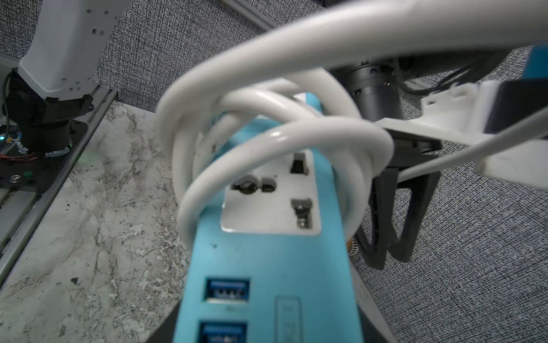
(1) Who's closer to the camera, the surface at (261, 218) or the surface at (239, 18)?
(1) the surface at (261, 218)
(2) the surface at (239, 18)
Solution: (1) the surface at (261, 218)
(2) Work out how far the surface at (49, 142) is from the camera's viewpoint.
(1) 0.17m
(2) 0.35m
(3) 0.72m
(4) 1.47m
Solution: (2) 0.35m
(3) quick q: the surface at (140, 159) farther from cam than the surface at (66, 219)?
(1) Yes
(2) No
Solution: (1) Yes
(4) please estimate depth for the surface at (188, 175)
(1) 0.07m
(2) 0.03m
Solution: (1) 0.07m
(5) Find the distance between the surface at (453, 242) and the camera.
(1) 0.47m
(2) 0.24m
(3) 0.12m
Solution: (1) 0.47m
